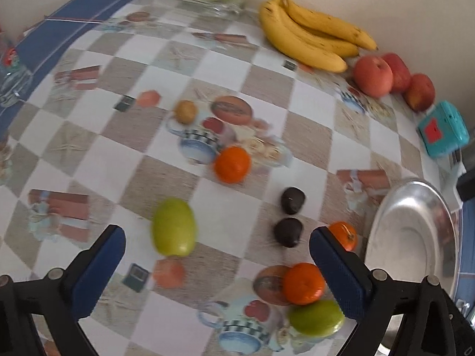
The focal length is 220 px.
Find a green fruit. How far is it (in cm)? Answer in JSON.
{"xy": [174, 229], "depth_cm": 17.0}
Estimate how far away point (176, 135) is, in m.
0.25
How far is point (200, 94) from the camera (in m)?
0.27
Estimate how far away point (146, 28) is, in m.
0.33
